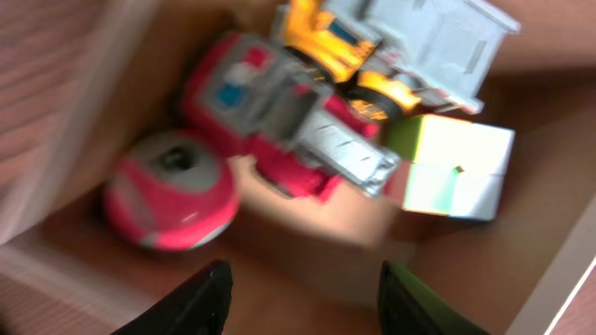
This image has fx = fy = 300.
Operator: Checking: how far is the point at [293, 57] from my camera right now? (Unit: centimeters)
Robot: Roughly 13.4 centimeters from the viewpoint.
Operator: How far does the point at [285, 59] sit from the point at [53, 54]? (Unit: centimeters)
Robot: Just about 15.8 centimeters.
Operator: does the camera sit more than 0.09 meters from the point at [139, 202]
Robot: yes
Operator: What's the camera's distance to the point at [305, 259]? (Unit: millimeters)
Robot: The depth is 208 millimeters.
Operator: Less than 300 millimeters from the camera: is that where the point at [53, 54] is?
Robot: yes
